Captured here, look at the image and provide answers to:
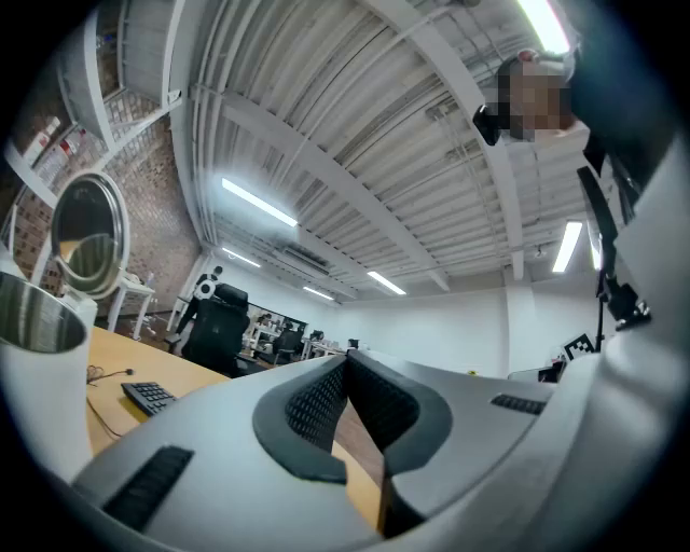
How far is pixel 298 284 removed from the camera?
198.23 inches

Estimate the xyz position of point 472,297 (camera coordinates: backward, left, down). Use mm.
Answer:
(-3078, -2784, 517)

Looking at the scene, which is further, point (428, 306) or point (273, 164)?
point (428, 306)

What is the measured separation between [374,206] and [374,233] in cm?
79.3

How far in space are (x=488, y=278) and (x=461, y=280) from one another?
597 millimetres

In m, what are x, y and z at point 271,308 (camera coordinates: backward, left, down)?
(-4.689, 2.323, 1.081)

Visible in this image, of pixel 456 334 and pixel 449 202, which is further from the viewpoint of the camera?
pixel 456 334

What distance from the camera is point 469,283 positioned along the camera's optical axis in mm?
3132

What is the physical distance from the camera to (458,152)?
125.7 centimetres

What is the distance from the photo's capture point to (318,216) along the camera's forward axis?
2753mm

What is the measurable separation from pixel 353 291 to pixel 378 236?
2.84 m

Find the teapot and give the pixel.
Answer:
(38,345)

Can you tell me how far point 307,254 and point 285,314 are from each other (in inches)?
85.00

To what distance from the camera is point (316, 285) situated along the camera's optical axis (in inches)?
201.50

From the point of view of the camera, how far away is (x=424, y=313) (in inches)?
149.55

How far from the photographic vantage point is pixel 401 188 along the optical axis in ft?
6.21

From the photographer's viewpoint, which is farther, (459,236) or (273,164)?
(459,236)

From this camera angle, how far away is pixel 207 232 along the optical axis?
134.62 inches
